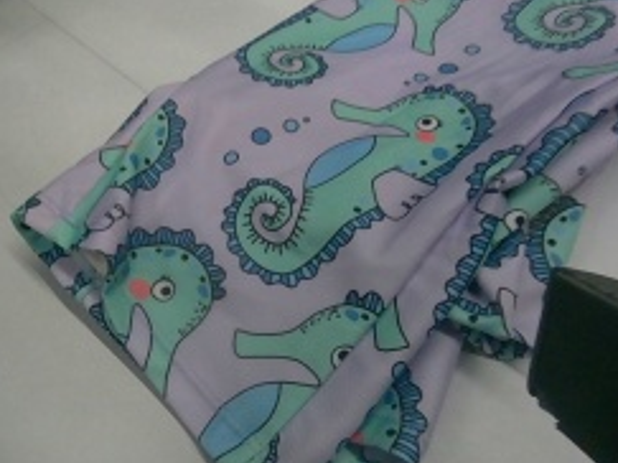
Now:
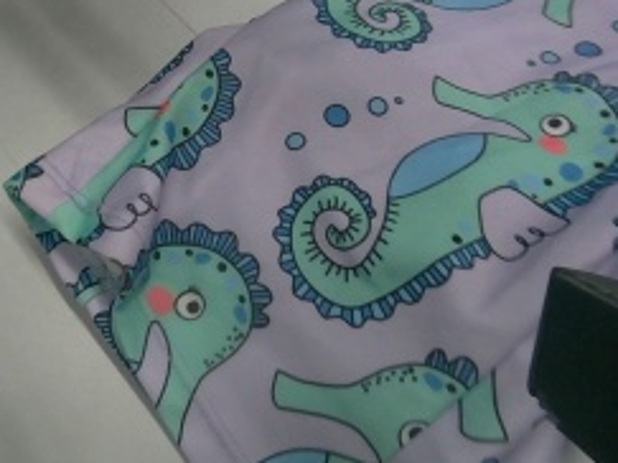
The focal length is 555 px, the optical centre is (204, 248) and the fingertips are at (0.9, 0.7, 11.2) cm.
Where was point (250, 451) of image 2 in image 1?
[221, 393]
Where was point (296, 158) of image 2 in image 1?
[232, 170]
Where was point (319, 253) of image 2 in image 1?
[258, 236]
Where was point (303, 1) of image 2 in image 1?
[229, 59]
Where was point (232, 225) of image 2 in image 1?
[189, 224]
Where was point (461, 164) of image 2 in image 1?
[358, 158]
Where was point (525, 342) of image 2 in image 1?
[414, 274]
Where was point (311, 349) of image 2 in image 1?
[260, 309]
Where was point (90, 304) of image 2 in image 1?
[85, 299]
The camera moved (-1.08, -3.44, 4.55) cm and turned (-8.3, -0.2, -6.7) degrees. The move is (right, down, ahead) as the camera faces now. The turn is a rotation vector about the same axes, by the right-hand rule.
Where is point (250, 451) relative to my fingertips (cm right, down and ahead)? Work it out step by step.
In image 1: (221, 393)
Lens distortion: small
With the camera's turn undone = (221, 393) rotated by (8.3, 0.2, 6.7) degrees = (210, 311)
Shift in y = 311 - 451 = -140 px
Pixels from centre = 311 - 248 = 63 px
Depth = (focal length * move down - pixels from centre * move ahead) / shift = (555 * (-3.44) - 63 * 4.55) / (-140) = (-1909.2 - 286.65) / (-140) = -2195.85 / (-140) = 15.7 cm
Right of the camera = (x - centre x) * depth / focal length = (250 - 204) * 15.7 / 555 = 1.3 cm
Down from the camera = (y - centre y) * depth / focal length = (451 - 248) * 15.7 / 555 = 5.7 cm
Offset = (right, down, depth) - fingertips = (1.3, 5.7, 15.7) - (0.9, 0.7, 11.2) = (0.4, 5.0, 4.5) cm
If I closed now, would that point be between the fingertips? no
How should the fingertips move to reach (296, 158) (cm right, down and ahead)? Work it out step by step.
In image 1: (232, 170)
Lens distortion: small
With the camera's turn undone = (232, 170) rotated by (8.3, 0.2, 6.7) degrees = (249, 90)
Shift in y = 90 - 158 = -68 px
Pixels from centre = 90 - 248 = -158 px
Depth = (focal length * move down - pixels from centre * move ahead) / shift = (555 * (-3.44) - (-158) * 4.55) / (-68) = (-1909.2 - (-718.9)) / (-68) = -1190.3 / (-68) = 17.5 cm
Right of the camera = (x - centre x) * depth / focal length = (296 - 204) * 17.5 / 555 = 2.9 cm
Down from the camera = (y - centre y) * depth / focal length = (158 - 248) * 17.5 / 555 = -2.8 cm
Offset = (right, down, depth) - fingertips = (2.9, -2.8, 17.5) - (0.9, 0.7, 11.2) = (2.0, -3.5, 6.3) cm
If I closed now, would that point be between the fingertips? no
